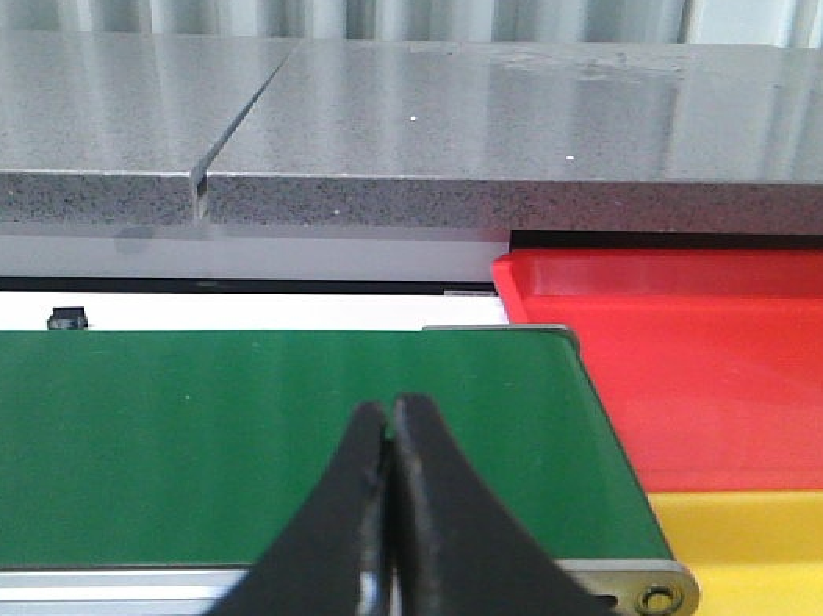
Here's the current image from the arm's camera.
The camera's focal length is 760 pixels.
Query: Would it be wrong to say the part of the yellow tray at 790,565 is in the right half of the picture?
A: yes
B: no
Result: B
Query: To keep the part of the yellow tray at 790,565 in view, which half of the photo should you cover, the left or right?
A: left
B: right
Result: A
Query: Hit the red tray at 739,365 from its right side, as seen in the image: would it move toward the picture's middle?
A: no
B: yes
Result: B
